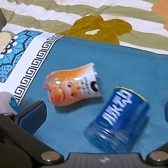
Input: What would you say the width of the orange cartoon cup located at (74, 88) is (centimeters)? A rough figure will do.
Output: 5 cm
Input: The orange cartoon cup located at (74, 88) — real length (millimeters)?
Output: 77 mm
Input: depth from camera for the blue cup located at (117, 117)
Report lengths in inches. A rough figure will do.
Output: 9 in
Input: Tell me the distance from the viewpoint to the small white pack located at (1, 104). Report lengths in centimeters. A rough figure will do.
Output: 25 cm
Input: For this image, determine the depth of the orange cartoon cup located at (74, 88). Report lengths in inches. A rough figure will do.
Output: 11 in
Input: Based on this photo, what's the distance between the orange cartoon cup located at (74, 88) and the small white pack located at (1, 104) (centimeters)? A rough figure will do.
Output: 12 cm
